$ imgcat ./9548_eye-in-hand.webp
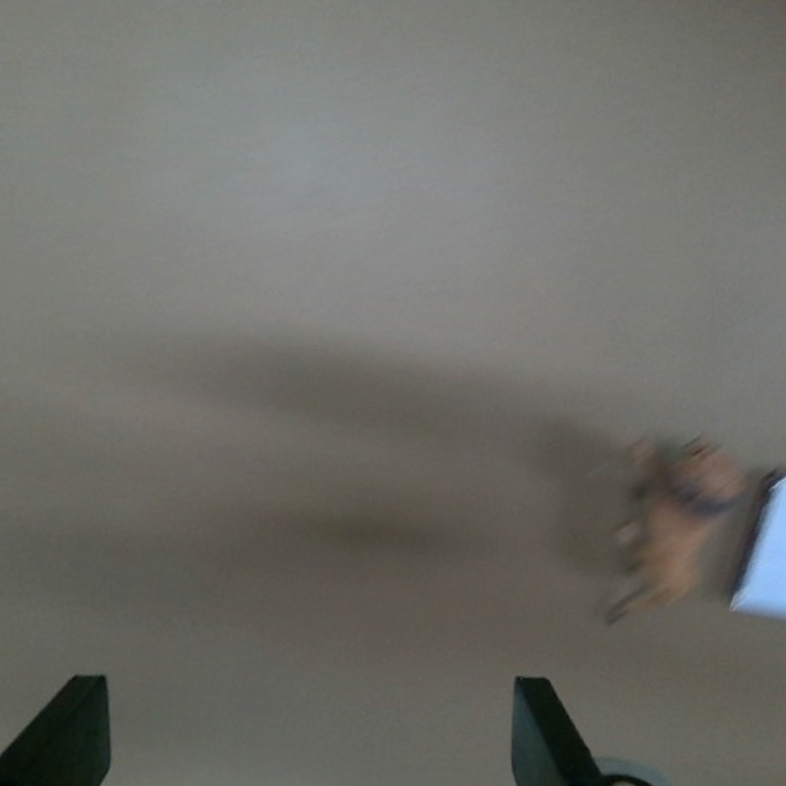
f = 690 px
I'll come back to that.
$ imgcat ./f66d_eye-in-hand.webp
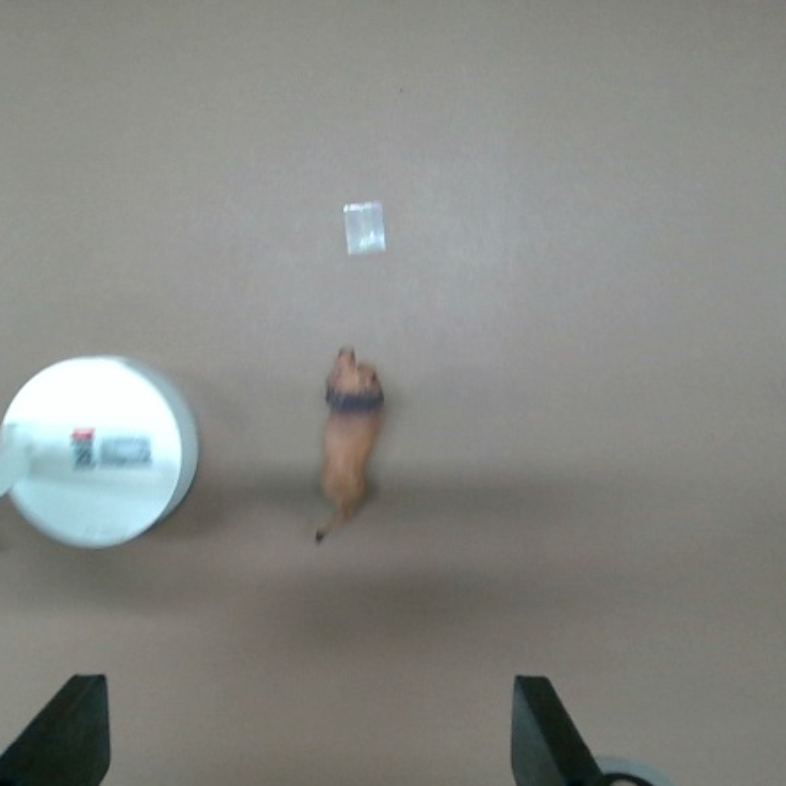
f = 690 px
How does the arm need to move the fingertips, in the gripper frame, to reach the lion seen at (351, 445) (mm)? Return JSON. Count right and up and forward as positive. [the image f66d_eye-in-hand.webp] {"right_mm": 7, "up_mm": 34, "forward_mm": 244}
